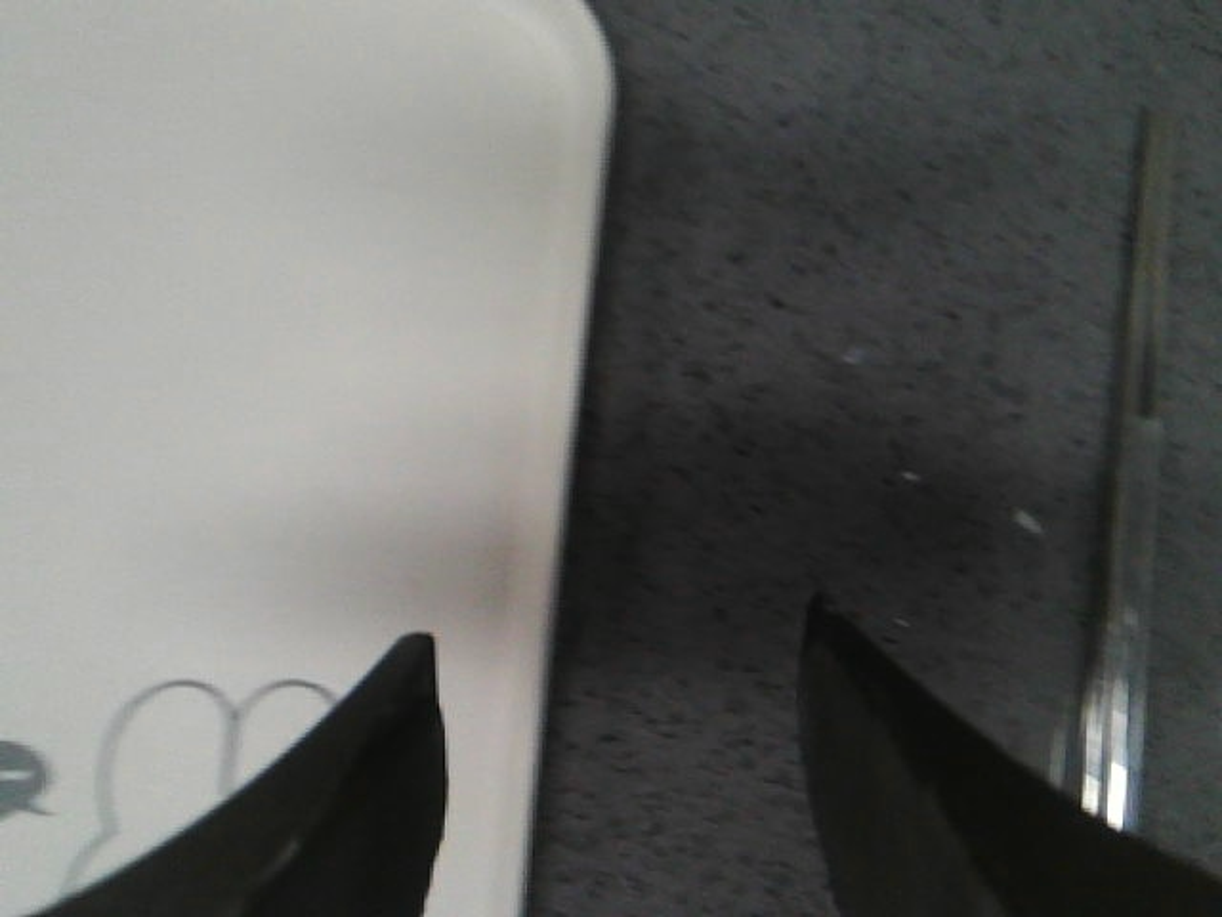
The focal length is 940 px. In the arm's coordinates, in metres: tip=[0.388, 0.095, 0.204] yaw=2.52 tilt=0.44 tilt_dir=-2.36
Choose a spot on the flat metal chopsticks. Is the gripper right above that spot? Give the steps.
Flat metal chopsticks: pixel (1133, 476)
Spot straight below the gripper: (592, 611)
Offset right in the image ≈ 0.128 m
Offset up in the image ≈ 0.028 m
Image right, in the arm's axes = (cos(yaw), sin(yaw)) = (cos(2.52), sin(2.52)) = (-0.813, 0.582)
Image up, in the arm's axes = (-sin(yaw), cos(yaw)) = (-0.582, -0.813)
Move = offset right × image right + offset up × image up = 0.128 × (-0.813, 0.582) + 0.028 × (-0.582, -0.813) = (-0.120, 0.052) m
Target = tip + move = (0.388, 0.095) + (-0.120, 0.052) = (0.268, 0.147) m
Distance to move = √((-0.120)² + 0.052²) = 0.131 m
Lined up (within 0.02 m)? 0.131 ≥ 0.02, so no
